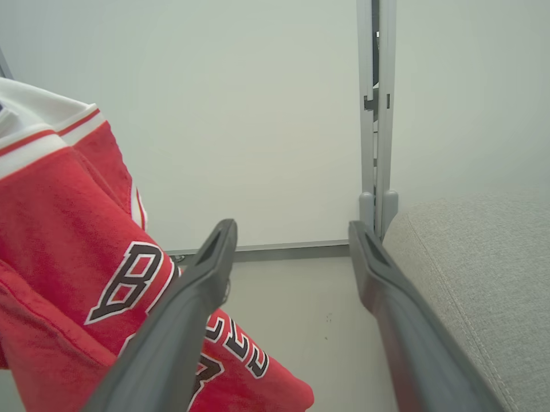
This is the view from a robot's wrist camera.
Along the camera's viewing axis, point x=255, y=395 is 9.9 inches out.
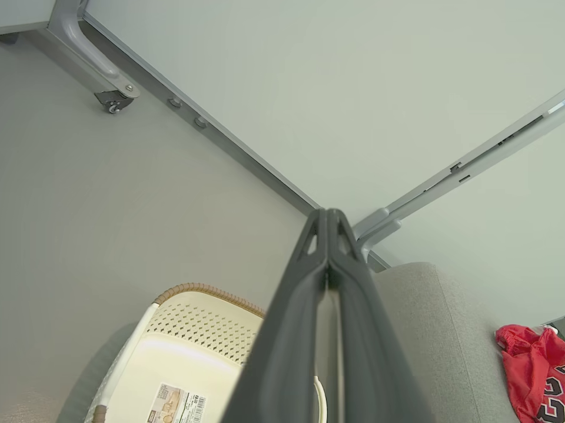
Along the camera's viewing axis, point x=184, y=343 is 20.2 inches out.
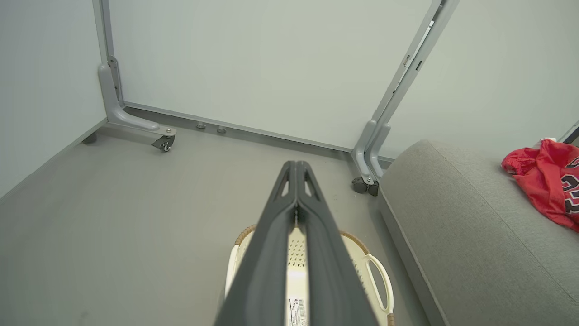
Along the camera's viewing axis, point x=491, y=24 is 27.9 inches out.
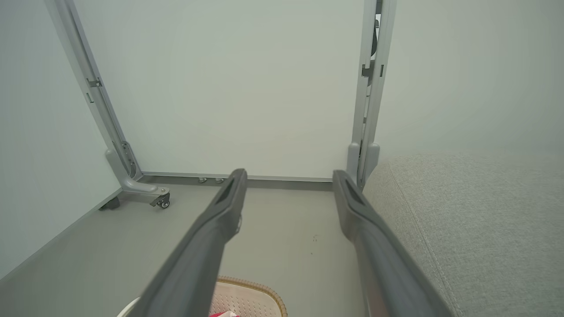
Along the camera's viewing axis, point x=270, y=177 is 36.1 inches out.
